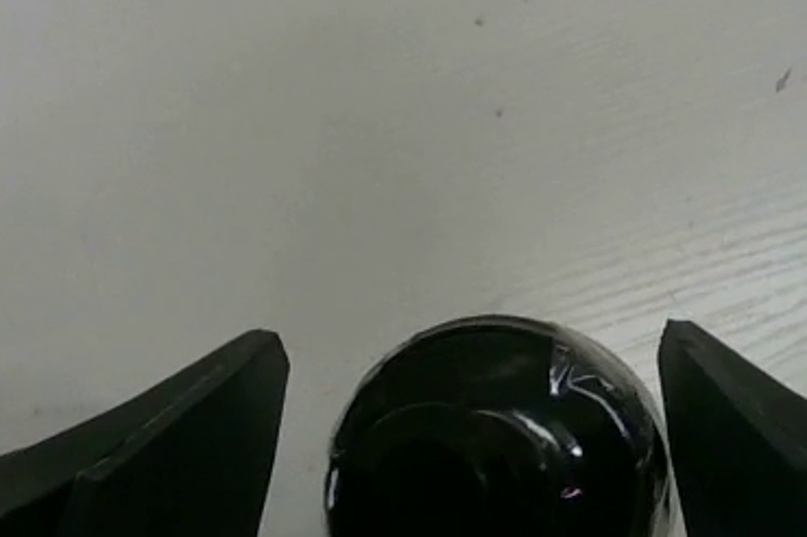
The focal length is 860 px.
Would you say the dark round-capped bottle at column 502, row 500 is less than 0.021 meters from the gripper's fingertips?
No
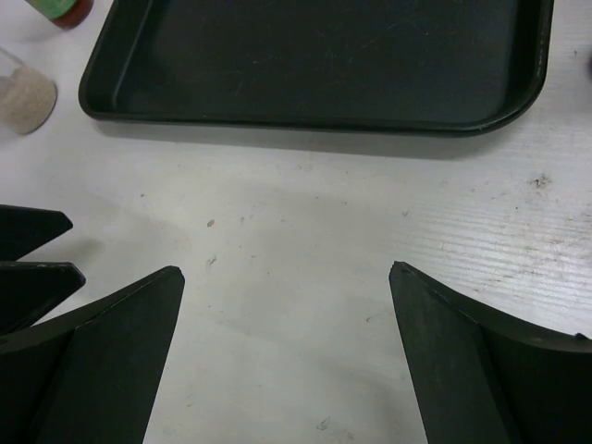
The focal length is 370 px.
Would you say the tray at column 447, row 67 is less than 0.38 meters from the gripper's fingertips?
Yes
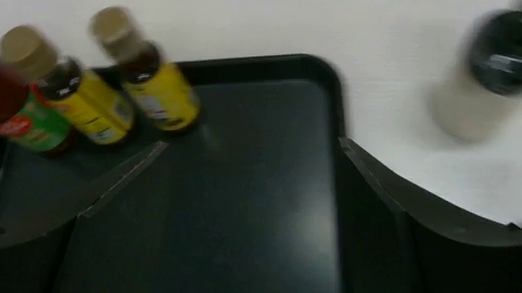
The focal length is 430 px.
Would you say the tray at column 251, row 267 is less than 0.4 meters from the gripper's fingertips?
Yes
